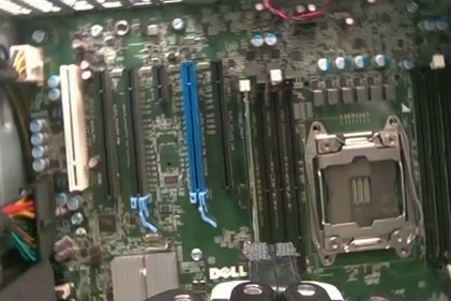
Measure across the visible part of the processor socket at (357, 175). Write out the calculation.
Actual span ≈ 8.6 cm
Edges: (354, 132), (365, 251)
Span in the image = √((365 - 354)² + (251 - 132)²) = 120 px
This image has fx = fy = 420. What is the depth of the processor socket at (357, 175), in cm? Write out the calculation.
Distance = focal length × actual span / span in the image = 420 × 8.6 / 120 = 30.1 cm
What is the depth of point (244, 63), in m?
0.31
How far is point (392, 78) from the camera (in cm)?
31.2
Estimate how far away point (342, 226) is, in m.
0.30
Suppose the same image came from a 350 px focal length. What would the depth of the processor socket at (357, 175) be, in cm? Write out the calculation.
Distance = focal length × actual span / span in the image = 350 × 8.6 / 120 = 25.1 cm
